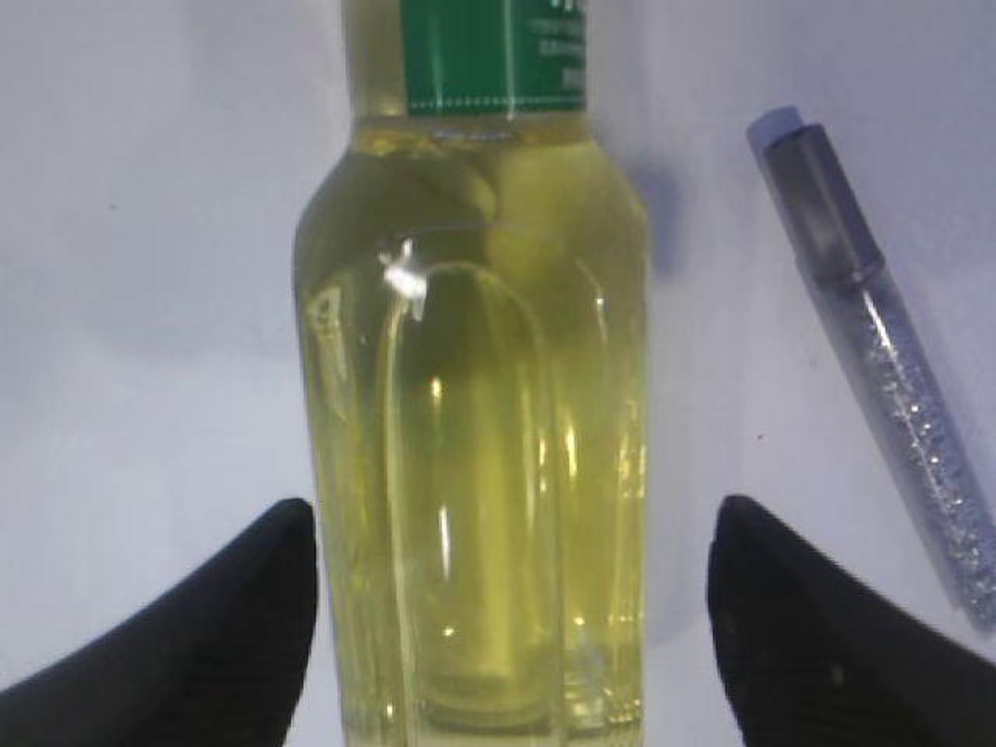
jaw alignment to the yellow bottle located at (x=475, y=469) (inches; positive means left and down): (0.2, -0.3)
left or right from the gripper to the silver glue located at (x=895, y=366): right
the silver glue located at (x=895, y=366) forward offset from the jaw tips along the gripper's axis (inches): 2.0
required vertical TCP shift to the silver glue located at (x=895, y=366), wrist frame (inches; positive means down): -0.4
